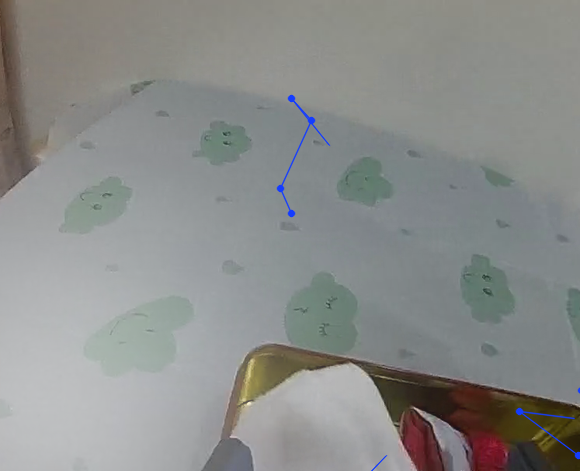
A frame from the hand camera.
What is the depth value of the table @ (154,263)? about 29.3 cm
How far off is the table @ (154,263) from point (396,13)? about 29.6 cm
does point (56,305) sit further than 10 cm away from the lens yep
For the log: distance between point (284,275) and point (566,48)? about 31.8 cm
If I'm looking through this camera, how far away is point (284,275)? about 30.2 cm
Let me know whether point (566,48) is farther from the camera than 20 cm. yep
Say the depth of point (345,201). about 37.0 cm
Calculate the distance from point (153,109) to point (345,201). about 21.1 cm
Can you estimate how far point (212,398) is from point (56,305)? about 11.2 cm
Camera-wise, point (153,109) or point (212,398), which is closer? point (212,398)
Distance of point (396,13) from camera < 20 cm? nope
